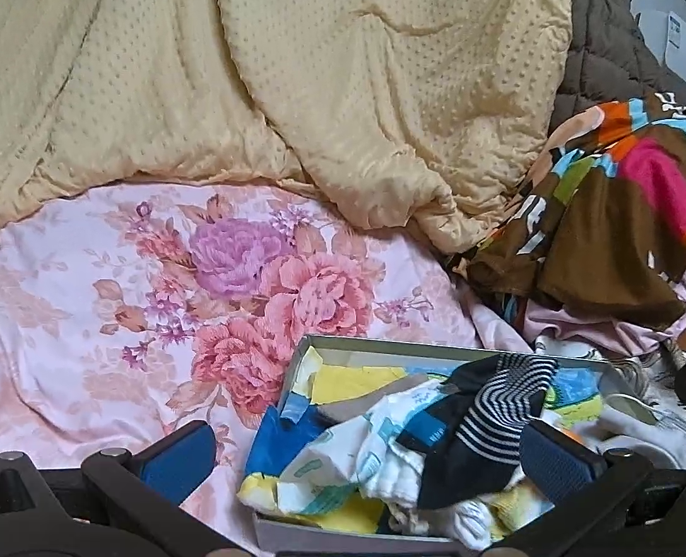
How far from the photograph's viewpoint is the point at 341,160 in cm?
64.1

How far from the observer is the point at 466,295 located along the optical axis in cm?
67.0

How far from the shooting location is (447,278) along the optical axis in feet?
2.234

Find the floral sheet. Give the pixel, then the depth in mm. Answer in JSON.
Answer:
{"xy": [110, 305], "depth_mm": 452}

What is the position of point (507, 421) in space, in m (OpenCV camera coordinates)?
(0.104, 0.090, 0.278)

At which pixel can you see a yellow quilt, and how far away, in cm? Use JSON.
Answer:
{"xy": [299, 53], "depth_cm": 78.6}

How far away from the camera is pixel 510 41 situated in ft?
2.239

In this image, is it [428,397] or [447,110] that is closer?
[428,397]

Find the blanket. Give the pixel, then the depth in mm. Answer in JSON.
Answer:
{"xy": [267, 65], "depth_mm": 728}

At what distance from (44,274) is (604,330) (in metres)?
0.657

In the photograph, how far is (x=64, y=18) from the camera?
0.643 meters

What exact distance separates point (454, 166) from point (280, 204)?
0.286 metres

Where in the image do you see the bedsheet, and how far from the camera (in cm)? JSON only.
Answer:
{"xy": [77, 330], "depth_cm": 41.0}

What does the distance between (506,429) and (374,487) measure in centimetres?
9.4

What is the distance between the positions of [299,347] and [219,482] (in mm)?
180

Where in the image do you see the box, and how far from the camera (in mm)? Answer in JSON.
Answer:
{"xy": [362, 532], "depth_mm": 274}

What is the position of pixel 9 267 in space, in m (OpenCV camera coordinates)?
(-0.371, -0.020, 0.429)

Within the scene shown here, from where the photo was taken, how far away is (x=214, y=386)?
41.7cm

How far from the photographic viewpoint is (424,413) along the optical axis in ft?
1.026

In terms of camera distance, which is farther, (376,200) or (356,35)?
(356,35)

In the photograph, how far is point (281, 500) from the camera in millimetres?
278

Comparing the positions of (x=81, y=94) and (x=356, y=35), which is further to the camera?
(x=356, y=35)
